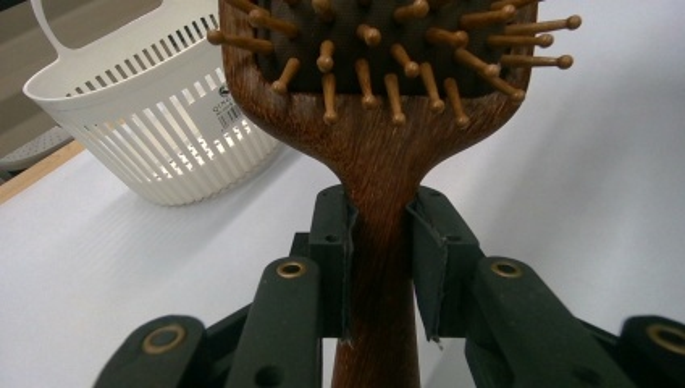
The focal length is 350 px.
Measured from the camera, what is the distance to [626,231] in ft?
0.559

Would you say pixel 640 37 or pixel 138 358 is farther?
pixel 640 37

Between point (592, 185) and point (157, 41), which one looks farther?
point (157, 41)

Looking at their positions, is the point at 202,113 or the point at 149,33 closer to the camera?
the point at 202,113

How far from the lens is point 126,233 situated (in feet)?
0.843

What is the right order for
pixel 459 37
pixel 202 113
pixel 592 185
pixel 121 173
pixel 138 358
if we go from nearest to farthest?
pixel 138 358 < pixel 459 37 < pixel 592 185 < pixel 202 113 < pixel 121 173

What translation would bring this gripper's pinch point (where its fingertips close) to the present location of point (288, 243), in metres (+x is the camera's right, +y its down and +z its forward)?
(-0.043, 0.024, 0.102)

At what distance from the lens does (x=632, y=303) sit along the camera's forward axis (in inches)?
5.86

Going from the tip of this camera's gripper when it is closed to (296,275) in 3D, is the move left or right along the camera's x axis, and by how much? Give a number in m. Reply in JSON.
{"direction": "left", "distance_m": 0.019}

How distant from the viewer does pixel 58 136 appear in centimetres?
157.5

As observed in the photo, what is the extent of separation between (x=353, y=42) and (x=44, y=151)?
1978 mm

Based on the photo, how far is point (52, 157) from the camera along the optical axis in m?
0.417

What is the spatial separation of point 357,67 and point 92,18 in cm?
144.5

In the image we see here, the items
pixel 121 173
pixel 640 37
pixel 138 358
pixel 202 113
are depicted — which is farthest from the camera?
pixel 640 37

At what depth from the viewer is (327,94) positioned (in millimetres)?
75

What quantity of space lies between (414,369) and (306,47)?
0.081 m

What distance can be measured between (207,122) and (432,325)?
0.195 meters

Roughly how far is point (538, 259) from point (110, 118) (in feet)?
0.795

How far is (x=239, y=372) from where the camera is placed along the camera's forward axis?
0.151 ft

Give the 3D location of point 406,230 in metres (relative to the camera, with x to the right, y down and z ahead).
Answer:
(0.016, 0.009, 0.084)

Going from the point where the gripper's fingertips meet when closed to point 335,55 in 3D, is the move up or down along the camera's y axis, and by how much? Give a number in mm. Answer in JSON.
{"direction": "up", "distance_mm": 36}

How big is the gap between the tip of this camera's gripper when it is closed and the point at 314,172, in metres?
0.147

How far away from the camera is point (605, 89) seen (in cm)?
24.2

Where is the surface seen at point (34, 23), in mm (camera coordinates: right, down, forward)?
(-912, -506, 1036)

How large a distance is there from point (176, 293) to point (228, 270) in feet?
0.109

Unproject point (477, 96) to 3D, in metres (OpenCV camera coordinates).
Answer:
(0.032, -0.023, 0.081)

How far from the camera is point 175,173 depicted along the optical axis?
9.24 inches
